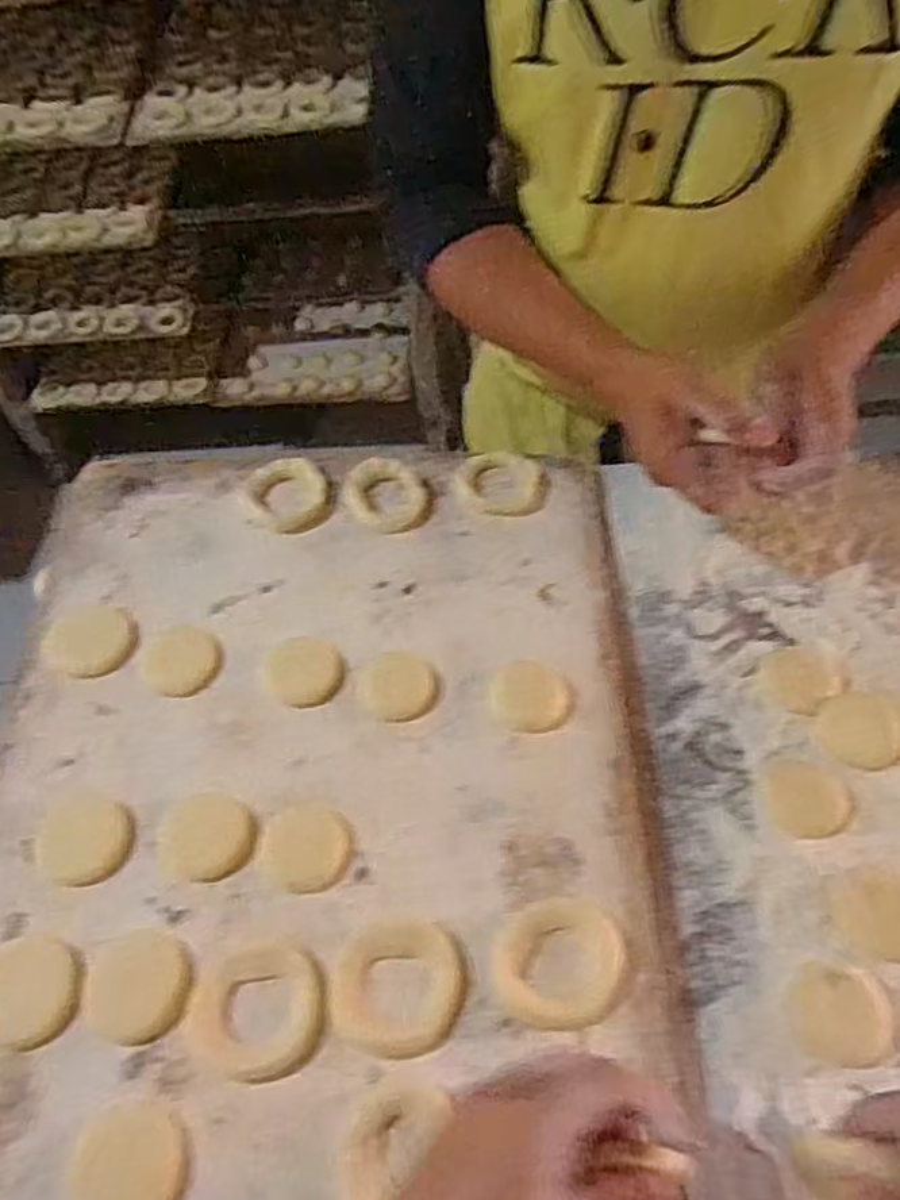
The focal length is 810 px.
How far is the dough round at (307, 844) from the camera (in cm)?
49.0
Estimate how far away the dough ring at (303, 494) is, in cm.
63.8
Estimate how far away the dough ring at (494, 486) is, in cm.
65.1
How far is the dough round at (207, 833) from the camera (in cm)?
49.7
